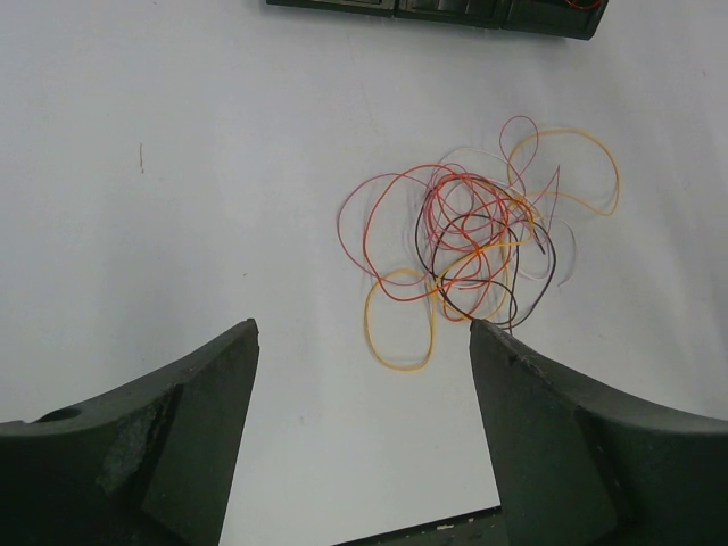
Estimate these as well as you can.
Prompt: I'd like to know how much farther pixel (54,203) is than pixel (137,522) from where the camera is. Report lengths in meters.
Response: Around 0.257 meters.

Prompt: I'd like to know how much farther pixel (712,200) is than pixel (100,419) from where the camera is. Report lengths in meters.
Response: Around 0.474 meters.

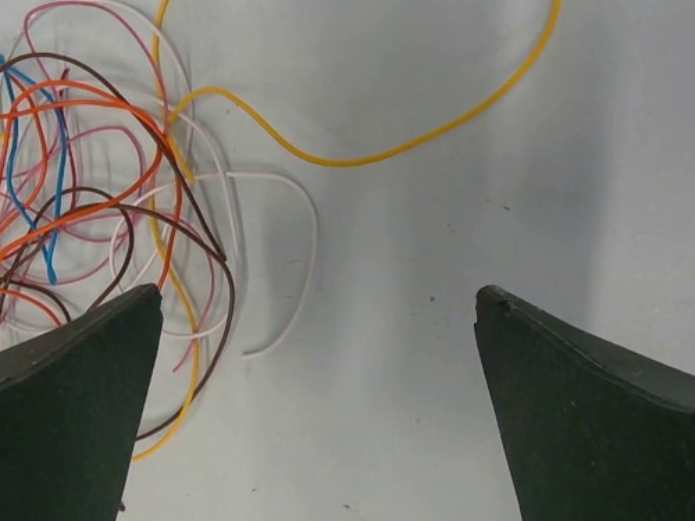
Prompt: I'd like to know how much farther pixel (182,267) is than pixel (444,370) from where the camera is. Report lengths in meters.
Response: Around 0.029 meters.

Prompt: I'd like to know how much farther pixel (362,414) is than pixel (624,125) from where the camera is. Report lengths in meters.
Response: Around 0.041 meters.

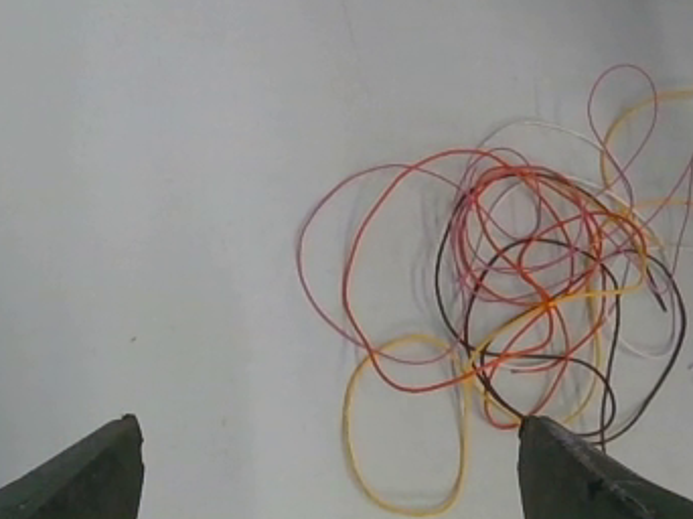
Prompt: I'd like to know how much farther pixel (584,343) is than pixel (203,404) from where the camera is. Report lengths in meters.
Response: Around 0.070 meters.

